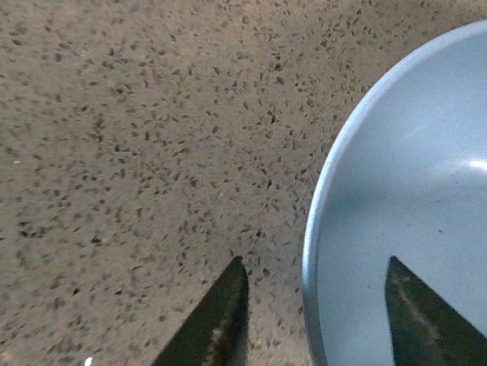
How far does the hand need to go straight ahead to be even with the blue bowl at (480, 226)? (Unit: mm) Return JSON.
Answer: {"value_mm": 49}
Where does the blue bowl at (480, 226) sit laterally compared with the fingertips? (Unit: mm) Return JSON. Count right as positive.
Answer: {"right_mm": 63}
